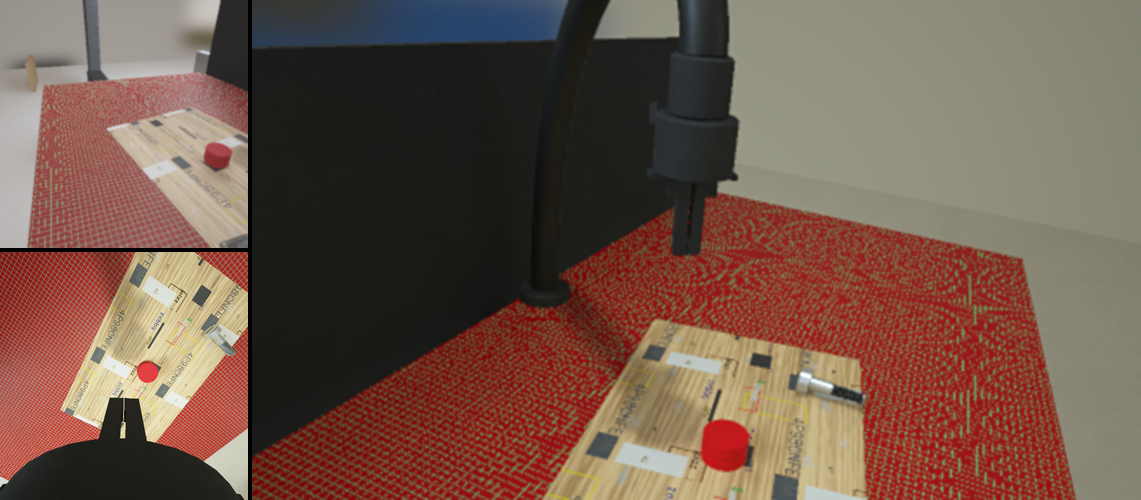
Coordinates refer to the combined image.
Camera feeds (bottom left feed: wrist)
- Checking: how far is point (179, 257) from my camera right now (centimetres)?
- 31.5 centimetres.
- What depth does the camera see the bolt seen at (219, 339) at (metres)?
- 0.342 metres.
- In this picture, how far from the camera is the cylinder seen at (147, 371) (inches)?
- 14.3 inches.
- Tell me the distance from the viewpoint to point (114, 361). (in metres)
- 0.389 metres.
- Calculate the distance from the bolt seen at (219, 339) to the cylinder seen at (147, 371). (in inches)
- 8.0 inches.
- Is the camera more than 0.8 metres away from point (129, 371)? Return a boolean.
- False
